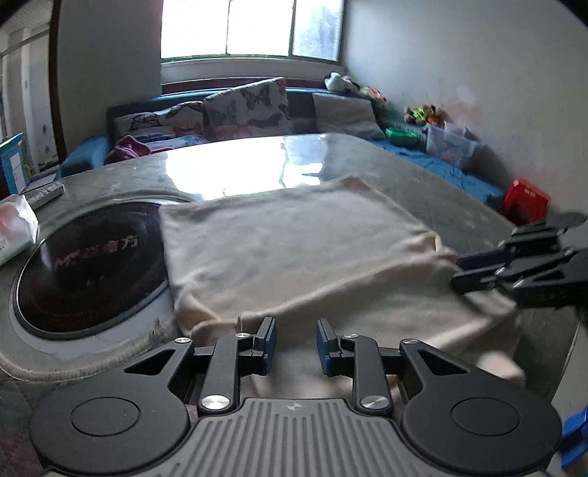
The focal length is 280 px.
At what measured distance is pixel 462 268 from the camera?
0.23 m

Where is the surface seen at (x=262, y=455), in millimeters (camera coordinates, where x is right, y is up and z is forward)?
(-7, -42, 45)

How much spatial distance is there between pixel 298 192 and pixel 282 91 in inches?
70.56

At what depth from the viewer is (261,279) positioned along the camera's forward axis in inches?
8.55

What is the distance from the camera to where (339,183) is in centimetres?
39.3

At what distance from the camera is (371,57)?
2.18 metres

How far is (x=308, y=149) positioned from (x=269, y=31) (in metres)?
2.60

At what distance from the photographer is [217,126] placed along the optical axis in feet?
5.30

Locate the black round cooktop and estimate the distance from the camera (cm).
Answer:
(85, 264), 21.9 cm

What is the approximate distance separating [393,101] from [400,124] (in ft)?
1.23

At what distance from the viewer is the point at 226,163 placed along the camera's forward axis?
44.8cm

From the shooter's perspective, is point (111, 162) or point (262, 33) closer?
point (111, 162)

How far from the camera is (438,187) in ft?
1.51

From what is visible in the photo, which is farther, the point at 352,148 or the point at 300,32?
the point at 300,32

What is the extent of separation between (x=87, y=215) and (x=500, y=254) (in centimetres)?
50.0

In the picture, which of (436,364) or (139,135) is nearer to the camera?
(436,364)

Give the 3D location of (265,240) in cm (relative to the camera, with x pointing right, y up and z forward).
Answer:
(-3.0, 1.5, 26.3)

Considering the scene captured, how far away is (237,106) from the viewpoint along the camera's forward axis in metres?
1.63
